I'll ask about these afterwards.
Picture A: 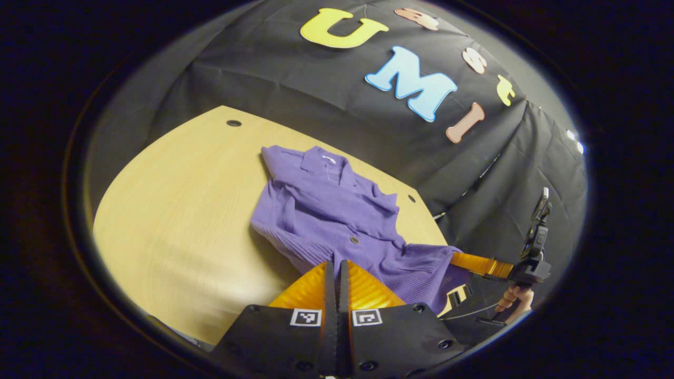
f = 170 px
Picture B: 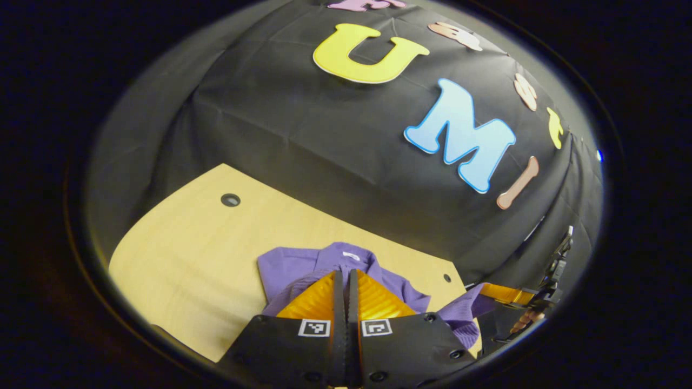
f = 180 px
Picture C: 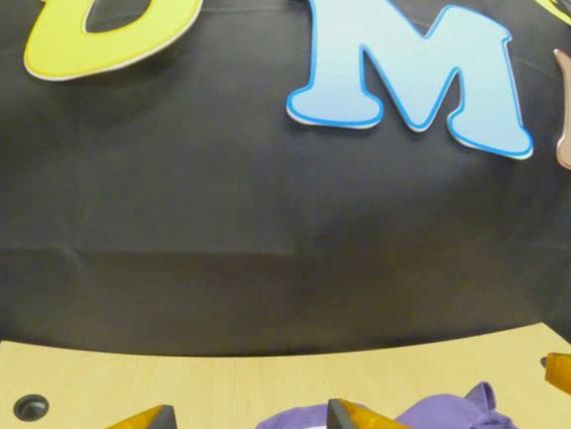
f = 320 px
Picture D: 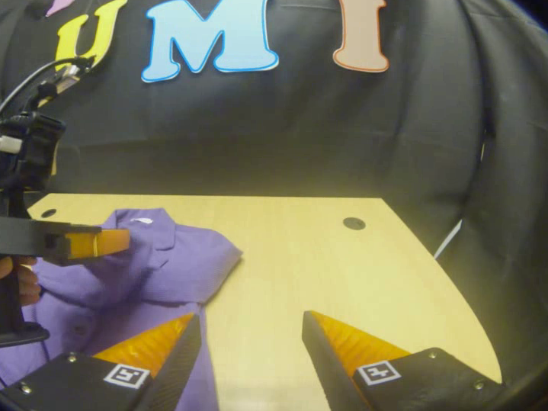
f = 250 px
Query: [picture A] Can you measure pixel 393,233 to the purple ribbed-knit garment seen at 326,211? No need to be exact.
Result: That's roughly 21 cm.
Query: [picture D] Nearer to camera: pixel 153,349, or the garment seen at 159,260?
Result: It looks like pixel 153,349 is nearer.
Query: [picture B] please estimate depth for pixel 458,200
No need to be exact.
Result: That's 57 cm.
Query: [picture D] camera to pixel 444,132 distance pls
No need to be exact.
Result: Depth: 54 cm.
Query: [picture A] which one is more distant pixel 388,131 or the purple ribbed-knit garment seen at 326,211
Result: Probably pixel 388,131.
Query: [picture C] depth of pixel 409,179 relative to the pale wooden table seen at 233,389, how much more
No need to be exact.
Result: Approximately 6 cm.
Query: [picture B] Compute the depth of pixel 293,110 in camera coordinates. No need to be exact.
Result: I'd estimate 47 cm.
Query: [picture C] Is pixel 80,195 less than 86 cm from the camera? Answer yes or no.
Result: yes
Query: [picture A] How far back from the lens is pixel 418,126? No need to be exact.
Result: I'd estimate 71 cm.
